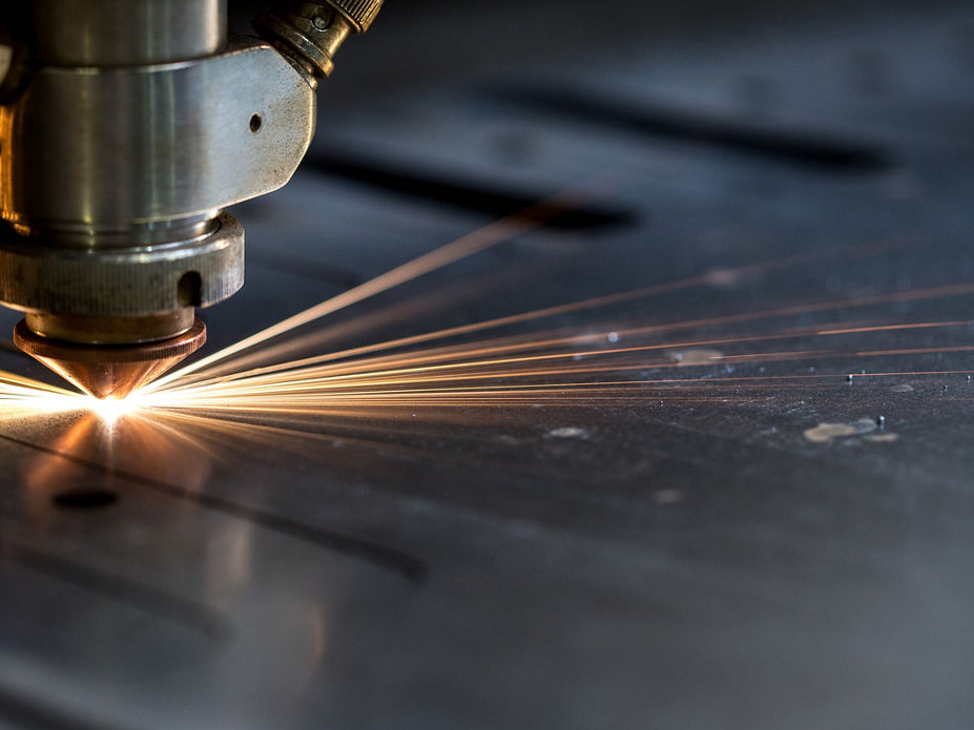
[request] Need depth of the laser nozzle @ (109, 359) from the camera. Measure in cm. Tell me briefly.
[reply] In this image, the depth of the laser nozzle @ (109, 359) is roughly 37.6 cm.
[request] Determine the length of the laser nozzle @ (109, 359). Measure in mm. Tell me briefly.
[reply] A ruler laid along the laser nozzle @ (109, 359) would read about 28 mm.
